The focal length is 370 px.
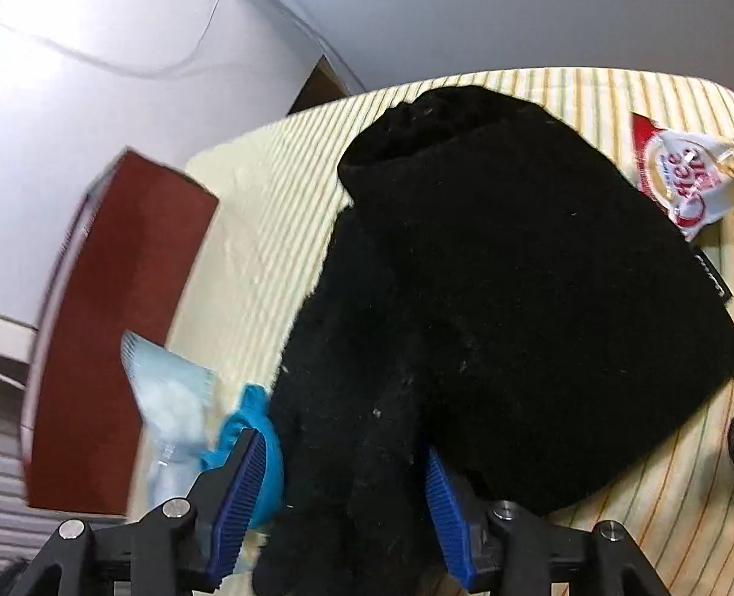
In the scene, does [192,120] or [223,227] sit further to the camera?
[192,120]

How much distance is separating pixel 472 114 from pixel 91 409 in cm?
31.3

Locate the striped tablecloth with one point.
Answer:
[669,556]

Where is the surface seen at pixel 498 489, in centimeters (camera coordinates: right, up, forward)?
(3.7, -5.1, 8.7)

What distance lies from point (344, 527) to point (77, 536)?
0.09m

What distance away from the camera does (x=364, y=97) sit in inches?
9.52

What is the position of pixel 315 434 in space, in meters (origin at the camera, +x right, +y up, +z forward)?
(-0.019, -0.051, 0.132)

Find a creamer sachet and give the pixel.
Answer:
(688, 177)

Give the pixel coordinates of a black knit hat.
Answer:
[549,285]

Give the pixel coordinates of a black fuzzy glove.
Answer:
[357,465]

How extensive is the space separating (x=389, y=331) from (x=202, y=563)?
0.294ft

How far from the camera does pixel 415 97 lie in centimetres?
21.0

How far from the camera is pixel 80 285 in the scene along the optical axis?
0.699 feet

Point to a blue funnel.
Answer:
(249, 423)

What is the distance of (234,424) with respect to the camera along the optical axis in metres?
0.17

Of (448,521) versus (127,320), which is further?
(127,320)

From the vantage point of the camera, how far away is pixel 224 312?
0.784 feet

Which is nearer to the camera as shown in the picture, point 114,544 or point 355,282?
point 114,544

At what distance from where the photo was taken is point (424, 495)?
9.9 cm

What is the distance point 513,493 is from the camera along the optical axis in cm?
8.7

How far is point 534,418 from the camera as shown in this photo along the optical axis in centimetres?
8.8
